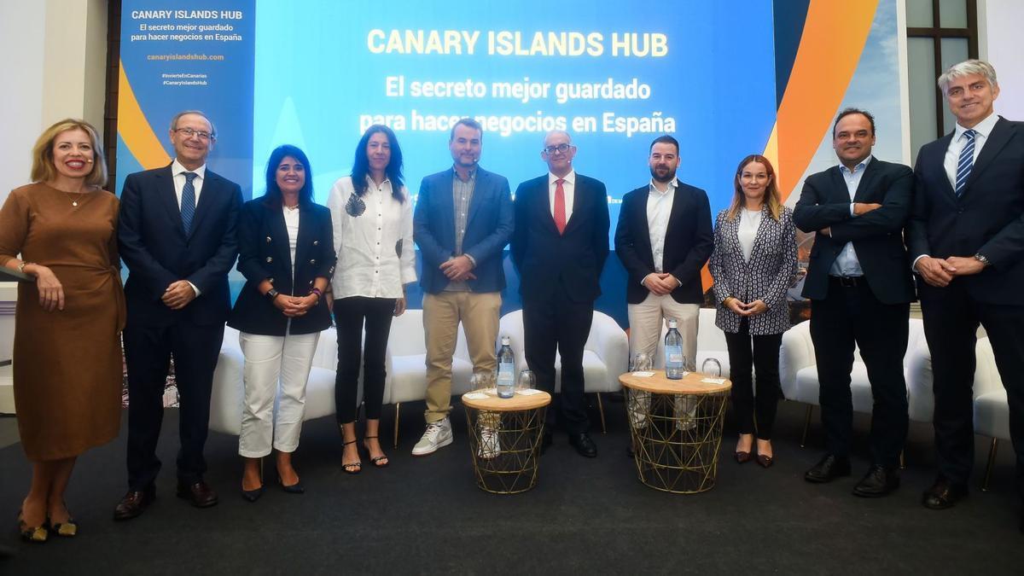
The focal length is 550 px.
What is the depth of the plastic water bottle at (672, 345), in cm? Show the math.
Edges: (672, 319), (675, 379)
Real span ≈ 27.4 cm
Span in the image = sqrt((675 - 672)^2 + (379 - 319)^2) = 60 px
Depth = focal length * real span / span in the image = 550 * 27.4 / 60 = 251.2 cm
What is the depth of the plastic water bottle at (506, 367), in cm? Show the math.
Edges: (506, 335), (506, 398)
Real span ≈ 27.5 cm
Span in the image = 398 - 335 = 63 px
Depth = focal length * real span / span in the image = 550 * 27.5 / 63 = 240.1 cm
